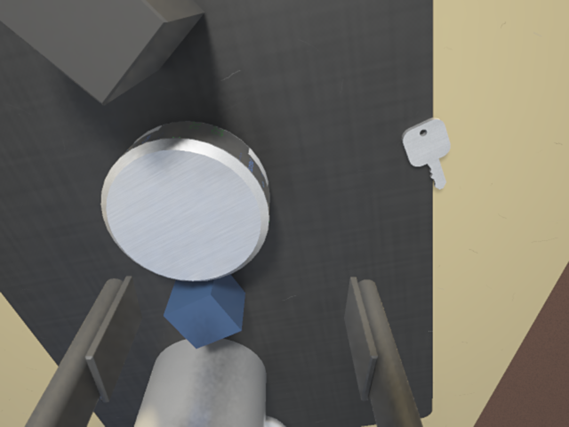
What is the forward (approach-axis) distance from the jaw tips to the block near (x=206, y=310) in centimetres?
6.4 cm from the fingertips.
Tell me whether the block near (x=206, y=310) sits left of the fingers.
Yes.
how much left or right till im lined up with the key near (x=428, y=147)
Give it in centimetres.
9.6 cm right to line up with the key near (x=428, y=147).
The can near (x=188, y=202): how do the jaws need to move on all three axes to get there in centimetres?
Move the gripper 3.2 cm left, 0.2 cm up and 6.4 cm forward.
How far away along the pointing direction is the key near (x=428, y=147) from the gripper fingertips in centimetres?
Estimated 9.6 cm.
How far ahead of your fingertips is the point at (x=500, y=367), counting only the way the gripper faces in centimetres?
Roughly 9.8 cm.
